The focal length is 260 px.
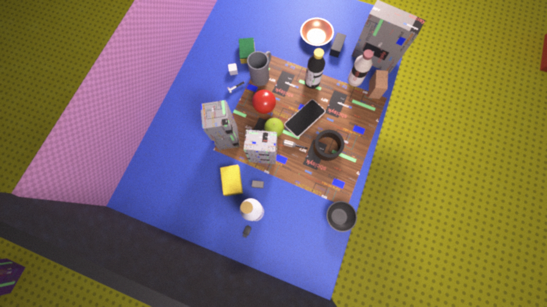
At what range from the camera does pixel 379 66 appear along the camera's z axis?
0.979 metres

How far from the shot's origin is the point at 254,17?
1.068m

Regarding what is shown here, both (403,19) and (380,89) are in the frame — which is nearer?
(403,19)

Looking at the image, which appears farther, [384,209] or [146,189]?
[384,209]

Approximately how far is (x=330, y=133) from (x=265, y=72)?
310 mm

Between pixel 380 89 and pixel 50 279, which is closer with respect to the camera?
pixel 380 89

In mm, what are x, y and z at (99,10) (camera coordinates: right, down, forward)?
(-1239, -1018, 1859)

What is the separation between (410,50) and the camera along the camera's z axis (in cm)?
172.2

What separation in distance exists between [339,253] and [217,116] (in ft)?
1.842

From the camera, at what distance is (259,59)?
0.938 m

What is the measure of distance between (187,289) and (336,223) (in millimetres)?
533

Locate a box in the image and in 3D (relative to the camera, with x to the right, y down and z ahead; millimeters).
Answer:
[387,35], at (368, -382, 841)

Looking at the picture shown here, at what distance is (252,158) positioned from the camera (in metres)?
0.854

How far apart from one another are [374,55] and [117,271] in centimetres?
97.4

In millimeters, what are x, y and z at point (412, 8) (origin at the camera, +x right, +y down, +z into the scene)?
(966, -1008, 1811)

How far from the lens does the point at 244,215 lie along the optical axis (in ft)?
2.313

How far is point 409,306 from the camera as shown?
132.7 centimetres

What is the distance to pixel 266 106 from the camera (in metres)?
0.890
